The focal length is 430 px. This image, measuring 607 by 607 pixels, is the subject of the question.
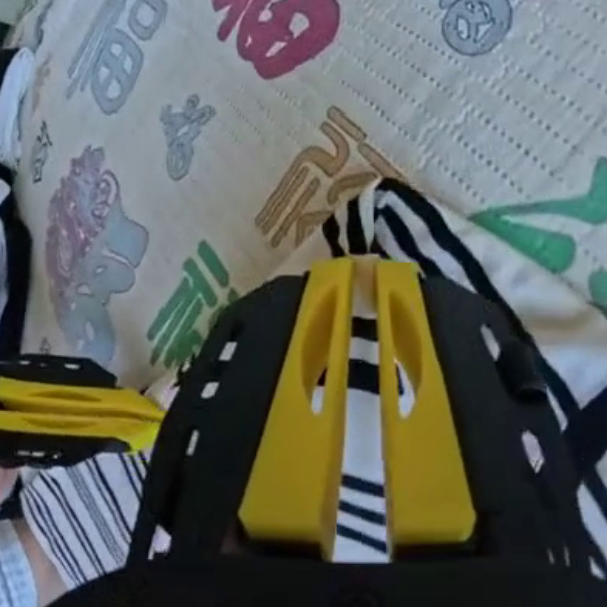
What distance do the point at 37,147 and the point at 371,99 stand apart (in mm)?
424

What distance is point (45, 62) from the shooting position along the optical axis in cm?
44.2

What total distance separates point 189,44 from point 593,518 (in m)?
0.377

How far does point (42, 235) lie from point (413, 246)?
0.421 metres

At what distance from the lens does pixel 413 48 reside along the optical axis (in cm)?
18.5

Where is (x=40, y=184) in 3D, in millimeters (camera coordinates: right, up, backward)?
(-296, 126, -430)

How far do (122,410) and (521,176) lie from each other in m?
0.260

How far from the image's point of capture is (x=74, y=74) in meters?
0.390

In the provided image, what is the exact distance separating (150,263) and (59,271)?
0.535 feet

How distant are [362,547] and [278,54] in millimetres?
281

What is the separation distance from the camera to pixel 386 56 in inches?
7.63

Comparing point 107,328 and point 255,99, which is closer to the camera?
point 255,99

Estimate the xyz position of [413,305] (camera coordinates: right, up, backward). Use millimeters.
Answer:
(26, 0, -99)

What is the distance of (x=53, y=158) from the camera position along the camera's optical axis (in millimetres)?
411

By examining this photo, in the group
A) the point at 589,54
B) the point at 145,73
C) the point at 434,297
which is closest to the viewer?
the point at 434,297

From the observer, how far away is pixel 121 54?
338 mm

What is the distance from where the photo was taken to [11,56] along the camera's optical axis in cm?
46.5

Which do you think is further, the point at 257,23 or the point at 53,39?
the point at 53,39

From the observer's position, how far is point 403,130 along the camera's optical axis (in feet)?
0.628

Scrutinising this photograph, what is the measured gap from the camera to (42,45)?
0.454 meters

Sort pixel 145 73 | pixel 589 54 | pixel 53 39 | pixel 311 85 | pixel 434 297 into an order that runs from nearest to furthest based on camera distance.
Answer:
pixel 434 297
pixel 589 54
pixel 311 85
pixel 145 73
pixel 53 39

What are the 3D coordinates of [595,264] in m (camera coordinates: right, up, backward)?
(0.114, 0.014, -0.145)
